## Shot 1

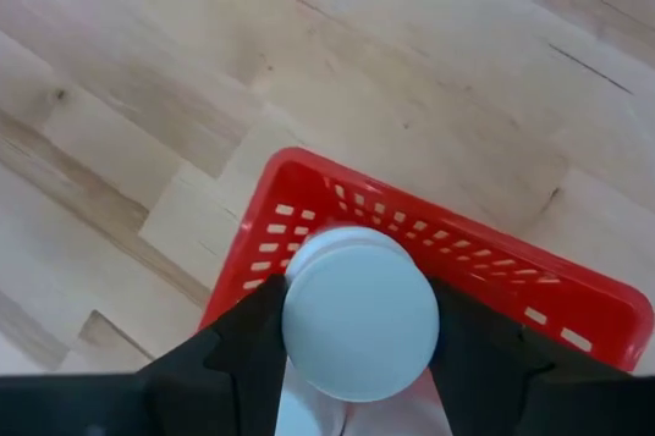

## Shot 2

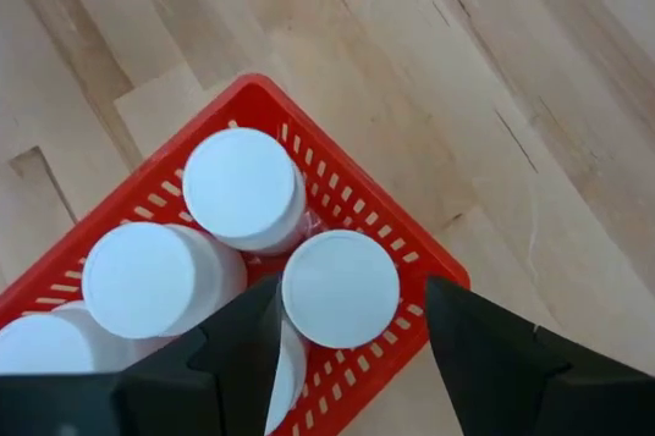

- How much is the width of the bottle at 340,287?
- 0.036 metres
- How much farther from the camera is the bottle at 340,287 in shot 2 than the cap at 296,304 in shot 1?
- 0.033 metres
